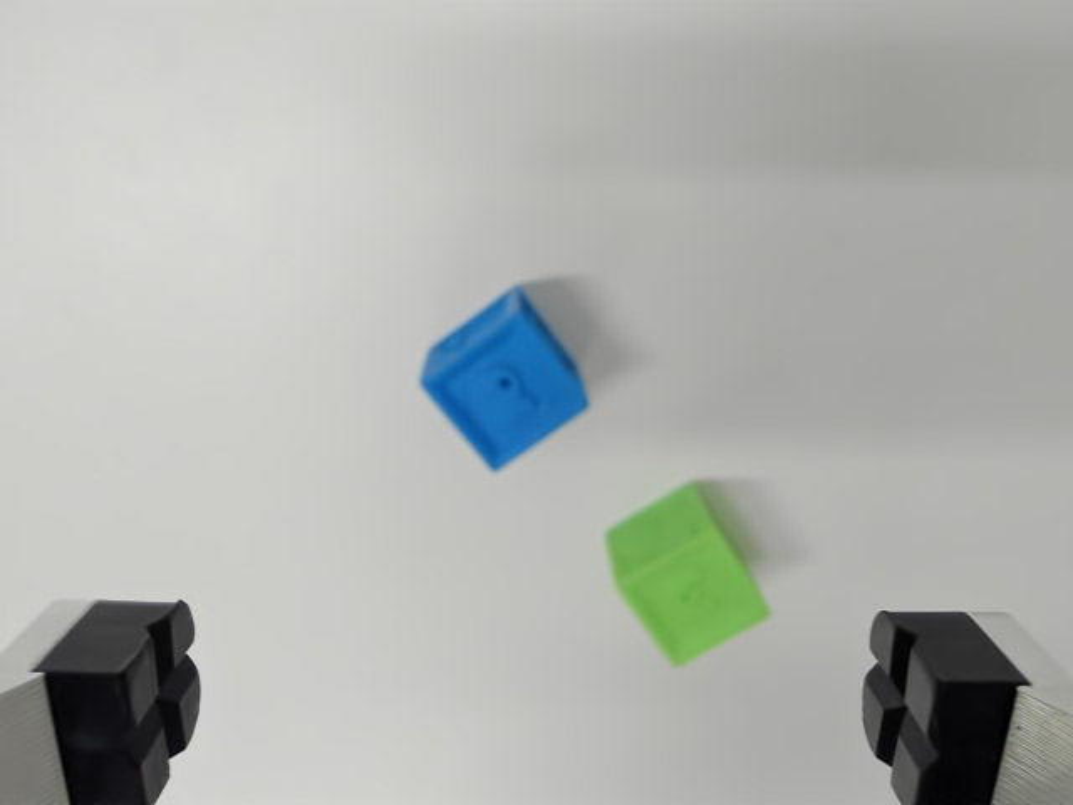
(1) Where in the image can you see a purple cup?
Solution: not found
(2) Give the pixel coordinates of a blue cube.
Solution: x=503, y=378
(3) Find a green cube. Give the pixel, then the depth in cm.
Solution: x=688, y=576, 39.7 cm
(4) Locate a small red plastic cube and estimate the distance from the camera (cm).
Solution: not found
